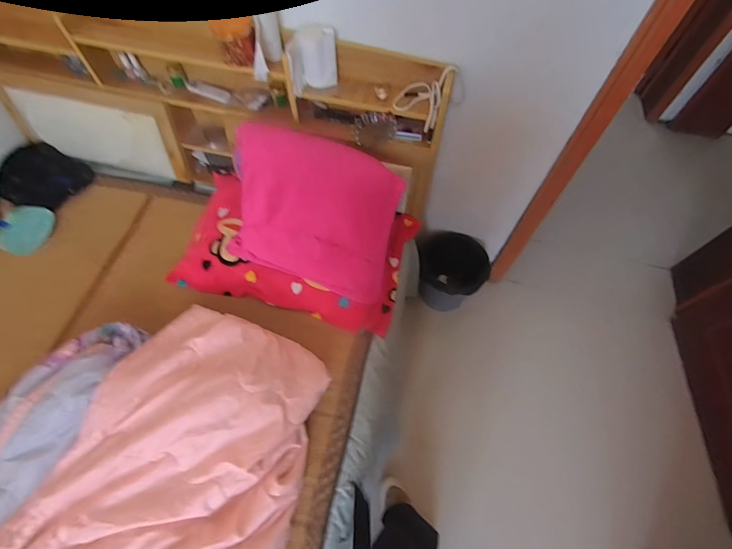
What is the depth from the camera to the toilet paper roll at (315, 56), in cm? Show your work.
Edges: (301, 26), (301, 95)
Actual size parallel to the image plane: about 17.7 cm
Size in the image = 95 - 26 = 69 px
Focal length: about 380 px
Depth = focal length * actual size / size in the image = 380 * 17.7 / 69 = 97.5 cm
